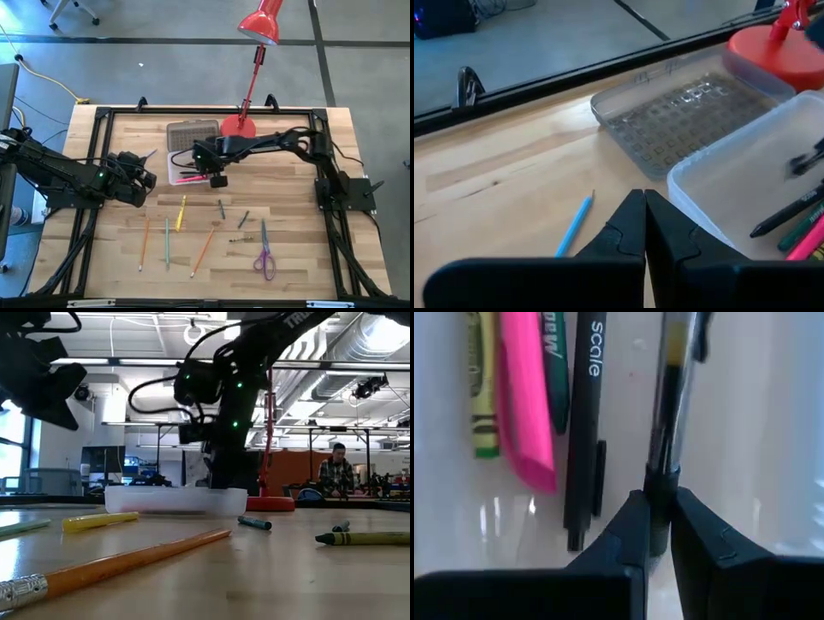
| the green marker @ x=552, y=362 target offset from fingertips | left by 35 millimeters, up by 47 millimeters, forward by 11 millimeters |
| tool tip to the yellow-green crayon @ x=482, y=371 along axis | 6 millimeters |
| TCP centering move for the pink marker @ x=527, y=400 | left by 42 millimeters, up by 35 millimeters |
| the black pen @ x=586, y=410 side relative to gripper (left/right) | left |
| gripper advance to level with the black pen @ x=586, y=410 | 8 millimeters |
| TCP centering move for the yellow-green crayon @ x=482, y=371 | left by 57 millimeters, up by 44 millimeters |
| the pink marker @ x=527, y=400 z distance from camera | 100 millimeters |
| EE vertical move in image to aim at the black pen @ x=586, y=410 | up |
